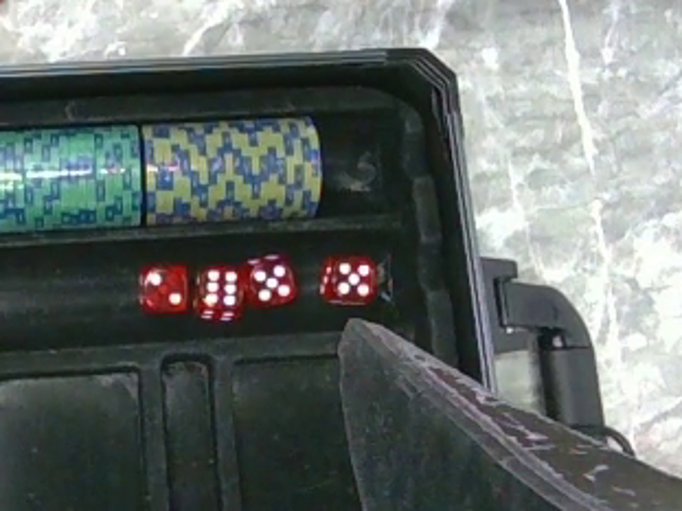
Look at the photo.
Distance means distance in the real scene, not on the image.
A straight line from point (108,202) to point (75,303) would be 4.5 cm long.
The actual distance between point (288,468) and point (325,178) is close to 11.5 cm.
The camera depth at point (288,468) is 38.0 cm.
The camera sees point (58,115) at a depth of 35.1 cm.
